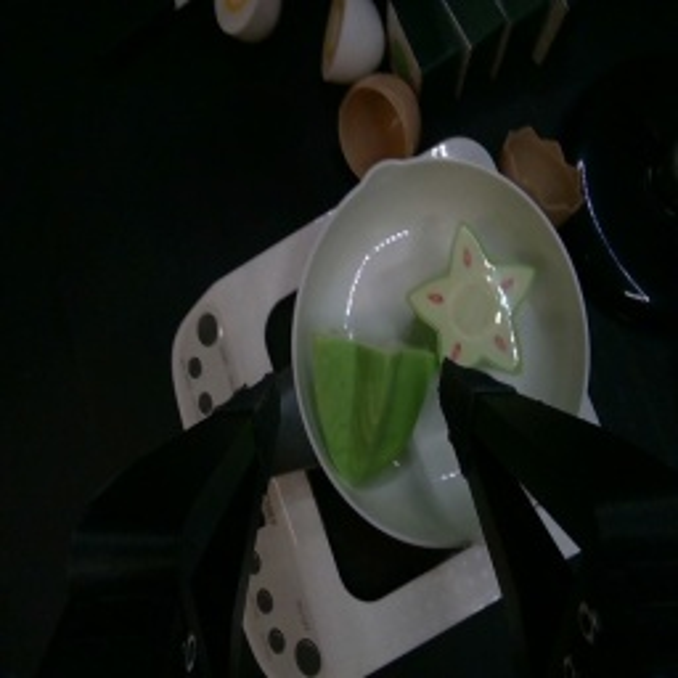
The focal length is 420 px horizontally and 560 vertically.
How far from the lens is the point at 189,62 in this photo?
0.838 ft

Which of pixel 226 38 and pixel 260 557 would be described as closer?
pixel 260 557

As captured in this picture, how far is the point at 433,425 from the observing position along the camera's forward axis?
7.11 inches

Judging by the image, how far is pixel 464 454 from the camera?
0.421 feet

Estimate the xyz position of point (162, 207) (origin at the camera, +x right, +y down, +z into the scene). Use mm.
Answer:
(-103, -58, 243)

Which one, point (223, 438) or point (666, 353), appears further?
point (666, 353)

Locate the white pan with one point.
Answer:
[425,332]

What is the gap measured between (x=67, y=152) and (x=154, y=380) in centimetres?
12.7

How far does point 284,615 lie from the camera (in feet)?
0.607

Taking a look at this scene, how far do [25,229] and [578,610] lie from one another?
307 mm

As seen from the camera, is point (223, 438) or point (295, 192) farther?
point (295, 192)

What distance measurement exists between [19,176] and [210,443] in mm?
252

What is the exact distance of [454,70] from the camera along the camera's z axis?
0.212 meters

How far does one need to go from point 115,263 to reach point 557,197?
0.241 meters

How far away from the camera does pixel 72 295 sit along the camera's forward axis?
0.241 metres

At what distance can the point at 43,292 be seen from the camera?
0.244 meters

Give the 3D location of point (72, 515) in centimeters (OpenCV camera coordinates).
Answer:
(-14.4, 7.1, 22.3)

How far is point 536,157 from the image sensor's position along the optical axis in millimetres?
208

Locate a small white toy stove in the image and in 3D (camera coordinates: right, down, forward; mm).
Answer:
(239, 321), at (-47, -7, 199)
